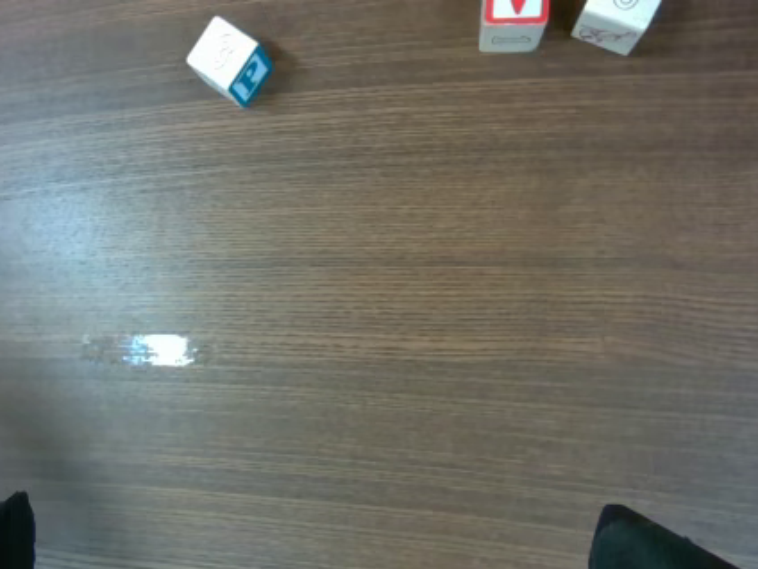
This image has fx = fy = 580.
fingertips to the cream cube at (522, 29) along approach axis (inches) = 10
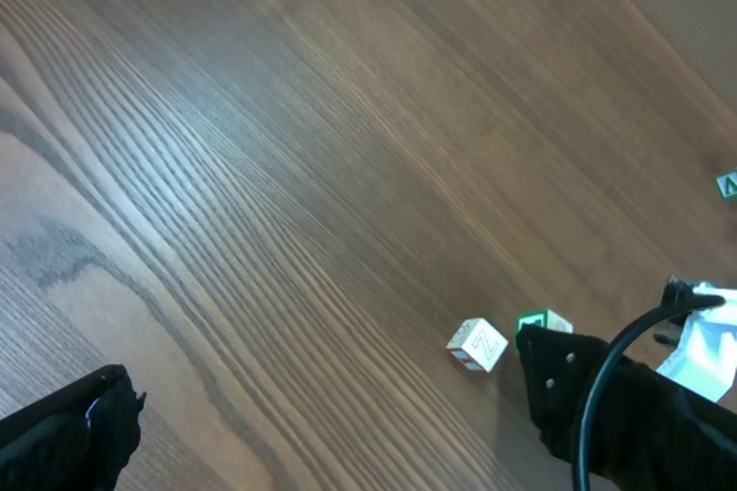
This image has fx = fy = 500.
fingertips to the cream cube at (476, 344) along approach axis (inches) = 9
